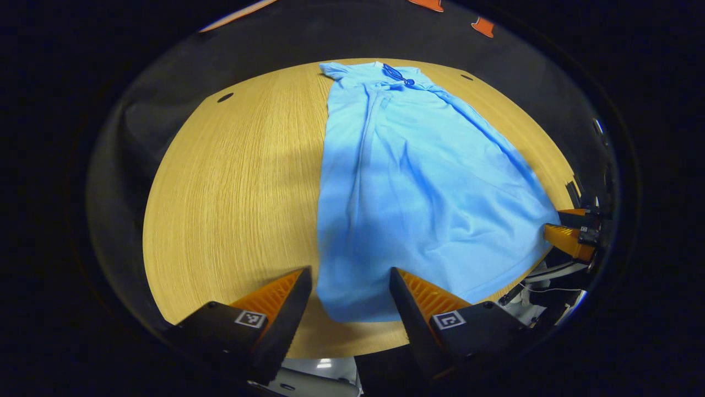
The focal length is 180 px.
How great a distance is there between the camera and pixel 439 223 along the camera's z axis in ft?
0.49

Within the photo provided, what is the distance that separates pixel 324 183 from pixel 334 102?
17.9cm

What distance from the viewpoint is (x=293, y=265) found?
151 millimetres

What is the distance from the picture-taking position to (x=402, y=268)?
0.14 metres

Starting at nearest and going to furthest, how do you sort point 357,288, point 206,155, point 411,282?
point 411,282
point 357,288
point 206,155

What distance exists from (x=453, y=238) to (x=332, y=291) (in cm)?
12.4

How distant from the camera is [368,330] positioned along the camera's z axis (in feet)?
0.40

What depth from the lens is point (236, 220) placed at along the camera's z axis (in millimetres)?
171

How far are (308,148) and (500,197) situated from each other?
248mm

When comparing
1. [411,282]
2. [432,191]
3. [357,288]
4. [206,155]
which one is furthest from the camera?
[206,155]

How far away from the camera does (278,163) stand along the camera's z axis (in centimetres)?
20.0

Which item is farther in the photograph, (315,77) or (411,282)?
(315,77)

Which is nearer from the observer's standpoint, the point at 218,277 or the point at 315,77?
the point at 218,277

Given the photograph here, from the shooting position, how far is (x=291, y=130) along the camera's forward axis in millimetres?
227

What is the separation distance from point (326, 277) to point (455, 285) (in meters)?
0.12

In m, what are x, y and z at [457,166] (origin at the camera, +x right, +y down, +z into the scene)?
(0.125, -0.049, 0.177)

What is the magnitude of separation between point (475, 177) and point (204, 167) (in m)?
0.39

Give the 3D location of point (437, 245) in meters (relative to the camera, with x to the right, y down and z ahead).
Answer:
(0.078, 0.044, 0.143)

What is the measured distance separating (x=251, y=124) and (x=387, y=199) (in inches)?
10.70

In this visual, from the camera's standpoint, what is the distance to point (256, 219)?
0.17 metres

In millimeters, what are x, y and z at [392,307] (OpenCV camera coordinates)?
(36, 106, 128)

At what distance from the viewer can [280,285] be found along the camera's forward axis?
0.11 meters
